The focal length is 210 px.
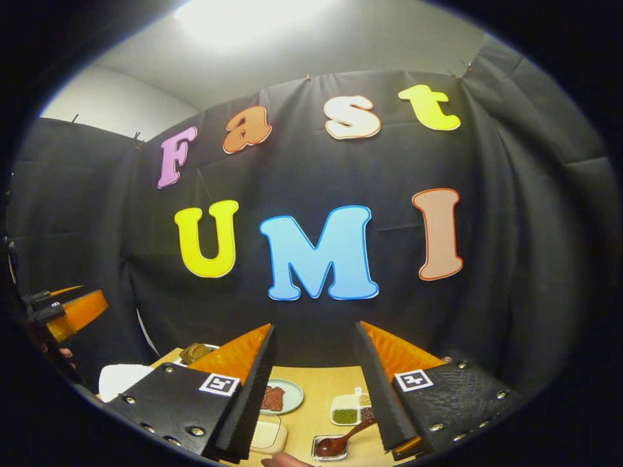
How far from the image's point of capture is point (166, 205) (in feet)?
2.358

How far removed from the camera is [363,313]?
0.560 meters

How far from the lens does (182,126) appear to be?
0.740 metres

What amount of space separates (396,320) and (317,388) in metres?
0.361

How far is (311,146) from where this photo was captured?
2.013 ft

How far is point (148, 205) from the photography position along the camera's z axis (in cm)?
74.5

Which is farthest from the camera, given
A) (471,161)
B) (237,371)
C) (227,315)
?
(227,315)

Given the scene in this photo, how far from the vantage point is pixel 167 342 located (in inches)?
27.16

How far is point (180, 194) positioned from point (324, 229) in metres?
0.604

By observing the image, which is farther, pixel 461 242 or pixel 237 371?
pixel 461 242

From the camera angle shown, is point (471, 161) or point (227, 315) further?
point (227, 315)

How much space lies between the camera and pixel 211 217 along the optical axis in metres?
0.679

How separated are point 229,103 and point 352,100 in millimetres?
537

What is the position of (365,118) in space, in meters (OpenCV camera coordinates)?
(0.181, -0.444, 0.584)

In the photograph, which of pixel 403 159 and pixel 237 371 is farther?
pixel 403 159

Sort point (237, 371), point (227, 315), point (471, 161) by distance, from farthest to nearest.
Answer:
point (227, 315), point (471, 161), point (237, 371)

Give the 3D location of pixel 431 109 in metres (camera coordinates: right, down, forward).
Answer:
(0.435, -0.518, 0.528)

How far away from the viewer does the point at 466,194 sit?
1.625ft

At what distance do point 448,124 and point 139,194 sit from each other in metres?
1.392

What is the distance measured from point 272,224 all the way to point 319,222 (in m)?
0.145

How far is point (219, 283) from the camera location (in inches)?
26.17

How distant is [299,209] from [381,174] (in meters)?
0.273

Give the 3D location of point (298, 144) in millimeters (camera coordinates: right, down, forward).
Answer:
(-41, -334, 624)
